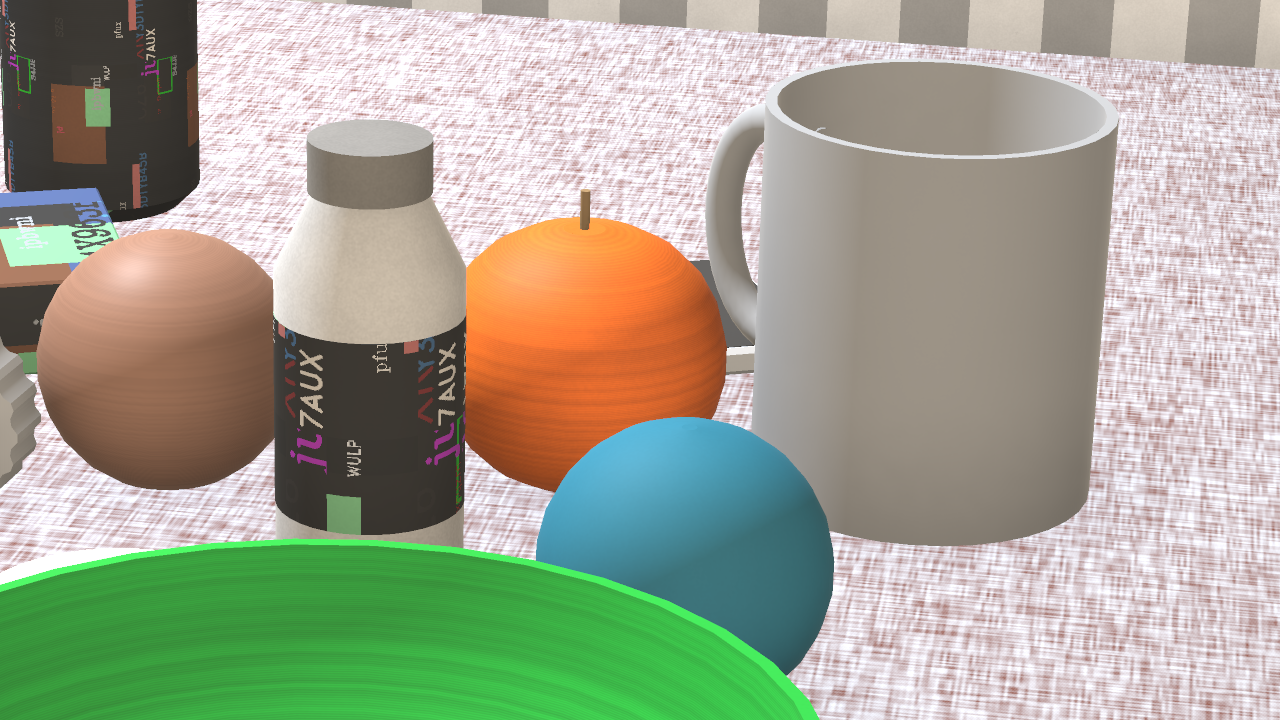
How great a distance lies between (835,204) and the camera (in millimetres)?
843

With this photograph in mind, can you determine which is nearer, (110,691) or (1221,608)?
(110,691)

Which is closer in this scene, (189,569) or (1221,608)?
(189,569)

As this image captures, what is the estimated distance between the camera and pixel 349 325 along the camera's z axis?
2.640 feet

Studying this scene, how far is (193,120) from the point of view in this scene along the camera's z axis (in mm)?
1091

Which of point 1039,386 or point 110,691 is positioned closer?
point 110,691

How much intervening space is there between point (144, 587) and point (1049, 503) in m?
0.268

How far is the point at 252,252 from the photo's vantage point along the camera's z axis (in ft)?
3.481

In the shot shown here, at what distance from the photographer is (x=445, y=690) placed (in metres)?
0.706

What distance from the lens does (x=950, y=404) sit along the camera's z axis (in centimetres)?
85.1

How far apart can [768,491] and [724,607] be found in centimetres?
2.8

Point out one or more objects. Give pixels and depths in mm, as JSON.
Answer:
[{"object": "ball", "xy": [700, 529], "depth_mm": 734}, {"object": "bottle", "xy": [370, 346], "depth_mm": 806}]

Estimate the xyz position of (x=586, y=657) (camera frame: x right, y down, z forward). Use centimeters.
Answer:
(-1.1, 6.0, 69.6)

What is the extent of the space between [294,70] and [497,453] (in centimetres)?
41.5

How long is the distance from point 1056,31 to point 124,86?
0.398 metres

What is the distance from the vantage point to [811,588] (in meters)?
0.747

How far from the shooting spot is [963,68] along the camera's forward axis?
90.8 centimetres

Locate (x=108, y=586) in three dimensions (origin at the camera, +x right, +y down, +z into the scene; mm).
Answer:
(-108, 46, 697)
